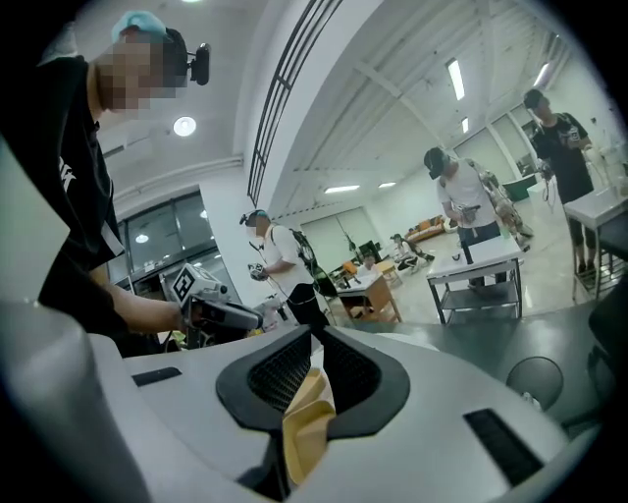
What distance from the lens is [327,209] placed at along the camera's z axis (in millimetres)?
5104

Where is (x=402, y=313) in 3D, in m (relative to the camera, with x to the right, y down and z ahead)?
(1.257, 0.825, 1.855)

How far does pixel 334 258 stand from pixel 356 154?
3.110m

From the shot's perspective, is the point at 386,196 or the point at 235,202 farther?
the point at 386,196

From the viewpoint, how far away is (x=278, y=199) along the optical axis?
2.671 m

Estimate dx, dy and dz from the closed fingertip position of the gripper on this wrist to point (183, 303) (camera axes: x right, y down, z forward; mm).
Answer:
(-228, 32, 103)

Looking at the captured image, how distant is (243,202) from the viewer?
12.559 feet

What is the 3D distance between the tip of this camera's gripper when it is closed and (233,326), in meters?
0.175

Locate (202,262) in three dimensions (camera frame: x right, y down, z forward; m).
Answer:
(-2.865, 0.176, 3.277)

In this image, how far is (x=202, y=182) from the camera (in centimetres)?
340.3

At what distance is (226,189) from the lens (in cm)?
367.6

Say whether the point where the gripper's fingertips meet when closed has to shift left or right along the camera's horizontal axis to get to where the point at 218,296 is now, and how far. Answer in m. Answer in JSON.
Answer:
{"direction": "left", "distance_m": 0.188}

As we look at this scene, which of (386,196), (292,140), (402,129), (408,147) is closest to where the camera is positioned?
(292,140)

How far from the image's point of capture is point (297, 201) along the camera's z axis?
3801 mm

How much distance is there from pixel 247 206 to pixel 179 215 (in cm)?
202.3

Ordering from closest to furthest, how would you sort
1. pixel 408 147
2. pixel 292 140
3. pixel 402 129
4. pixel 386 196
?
pixel 292 140, pixel 402 129, pixel 408 147, pixel 386 196

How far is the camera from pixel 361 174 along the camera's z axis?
372.9 centimetres

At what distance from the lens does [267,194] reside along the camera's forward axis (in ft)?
8.491

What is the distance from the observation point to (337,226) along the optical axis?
205.88 inches

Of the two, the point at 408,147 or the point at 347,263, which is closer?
the point at 408,147

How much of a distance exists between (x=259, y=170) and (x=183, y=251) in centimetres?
275.7

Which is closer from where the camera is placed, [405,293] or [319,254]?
[405,293]

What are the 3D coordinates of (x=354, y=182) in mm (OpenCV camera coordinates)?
(1203, -2204, 4091)

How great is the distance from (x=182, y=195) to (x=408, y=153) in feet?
22.037

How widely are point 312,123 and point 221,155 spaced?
11.821 ft

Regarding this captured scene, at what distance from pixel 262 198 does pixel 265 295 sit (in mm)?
2290

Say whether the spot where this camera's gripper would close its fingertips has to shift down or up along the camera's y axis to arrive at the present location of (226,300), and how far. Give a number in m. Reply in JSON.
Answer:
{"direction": "down", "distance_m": 0.040}
